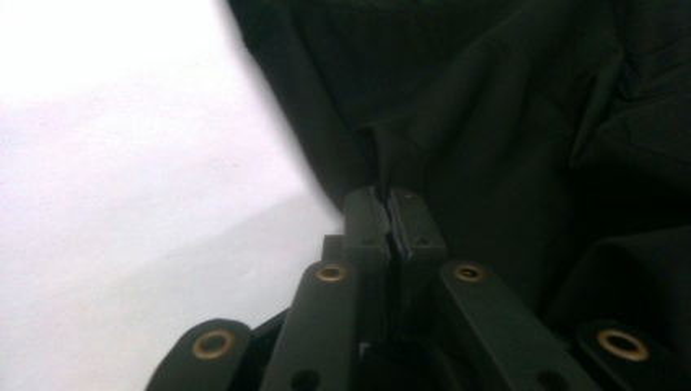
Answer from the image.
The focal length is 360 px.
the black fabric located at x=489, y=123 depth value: 0.17 m
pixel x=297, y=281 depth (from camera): 0.10 m
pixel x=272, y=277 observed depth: 0.10 m
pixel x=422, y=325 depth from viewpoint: 0.08 m
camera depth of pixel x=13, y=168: 0.10 m
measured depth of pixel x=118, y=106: 0.11 m
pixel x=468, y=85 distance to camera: 0.17 m
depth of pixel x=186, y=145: 0.11 m
